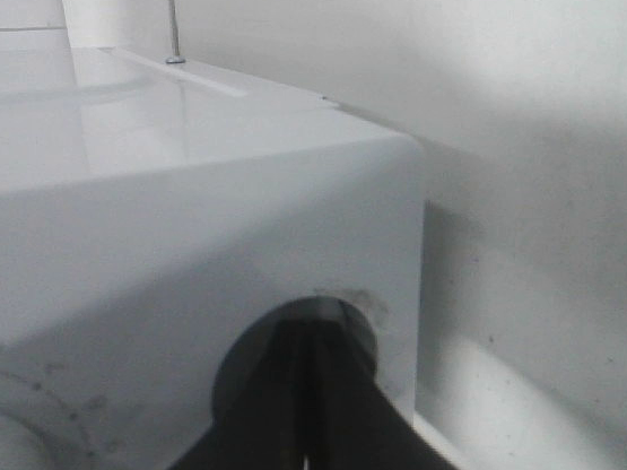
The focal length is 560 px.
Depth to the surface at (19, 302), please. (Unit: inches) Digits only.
3.2
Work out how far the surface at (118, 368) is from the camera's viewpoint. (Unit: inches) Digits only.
3.6
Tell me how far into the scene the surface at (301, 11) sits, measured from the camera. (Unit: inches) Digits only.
7.0
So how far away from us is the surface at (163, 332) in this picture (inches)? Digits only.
3.7
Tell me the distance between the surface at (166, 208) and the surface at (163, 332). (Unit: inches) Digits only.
0.8
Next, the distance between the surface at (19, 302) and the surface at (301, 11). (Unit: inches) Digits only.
5.2
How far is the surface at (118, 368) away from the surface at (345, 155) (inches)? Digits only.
2.1
